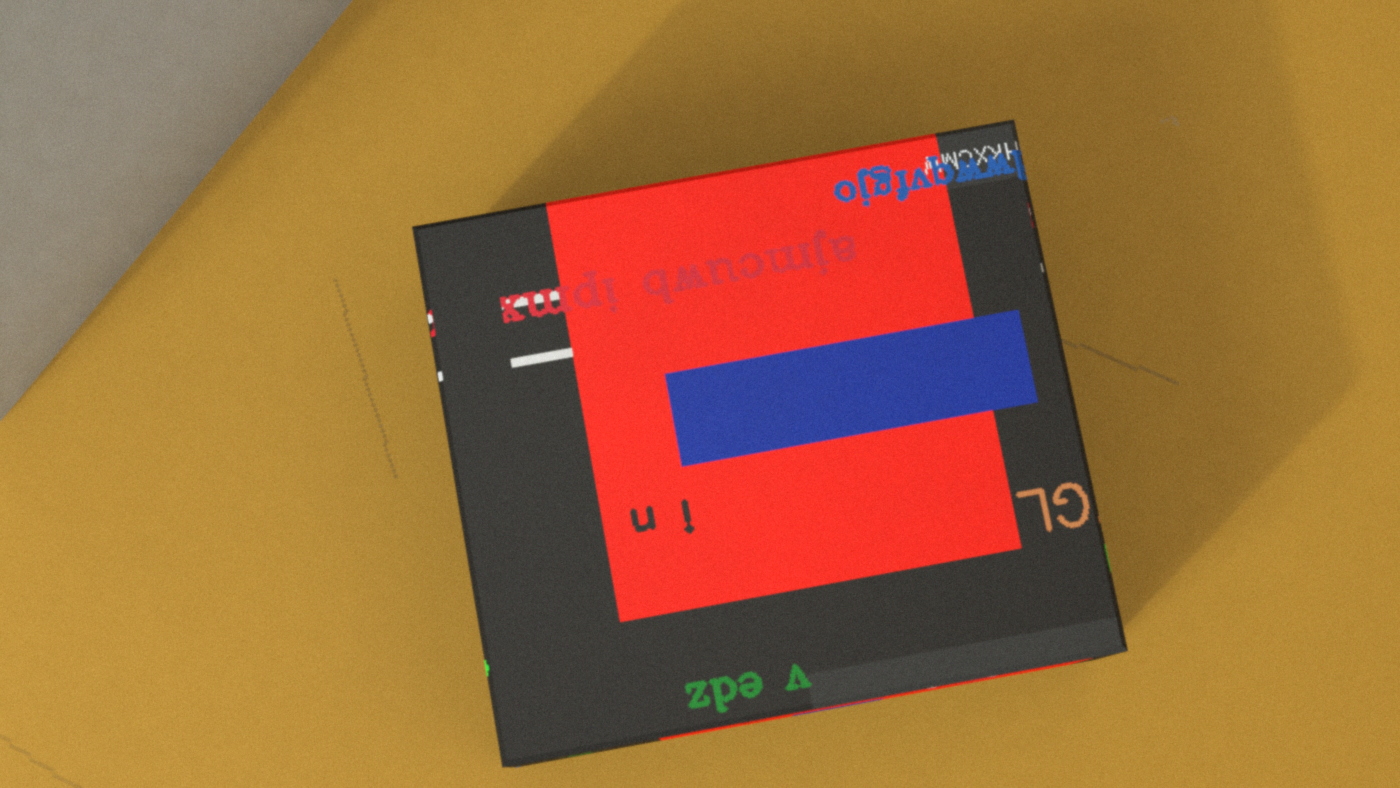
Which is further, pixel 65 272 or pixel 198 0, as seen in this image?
pixel 65 272

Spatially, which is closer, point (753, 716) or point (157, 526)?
point (753, 716)

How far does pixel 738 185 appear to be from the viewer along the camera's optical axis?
1.009 ft

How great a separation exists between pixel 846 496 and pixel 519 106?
3.27 inches

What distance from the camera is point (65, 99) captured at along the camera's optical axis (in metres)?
0.278

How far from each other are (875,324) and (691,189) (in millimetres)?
31

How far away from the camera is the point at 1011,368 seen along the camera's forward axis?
0.304m

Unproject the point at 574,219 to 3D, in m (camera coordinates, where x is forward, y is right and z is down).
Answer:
(0.307, -0.017, -0.024)

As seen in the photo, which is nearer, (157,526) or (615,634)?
(615,634)

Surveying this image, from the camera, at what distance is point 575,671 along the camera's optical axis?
0.297 metres

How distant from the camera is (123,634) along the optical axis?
32.5cm

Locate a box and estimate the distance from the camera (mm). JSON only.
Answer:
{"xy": [764, 444], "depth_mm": 302}

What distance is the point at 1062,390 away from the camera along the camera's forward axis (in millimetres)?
303

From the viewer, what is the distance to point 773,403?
303mm

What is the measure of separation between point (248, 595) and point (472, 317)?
0.187 feet

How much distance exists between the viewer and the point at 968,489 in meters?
0.301

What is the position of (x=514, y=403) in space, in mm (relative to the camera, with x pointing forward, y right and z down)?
(303, -25, 1)

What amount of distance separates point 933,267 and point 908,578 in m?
0.043
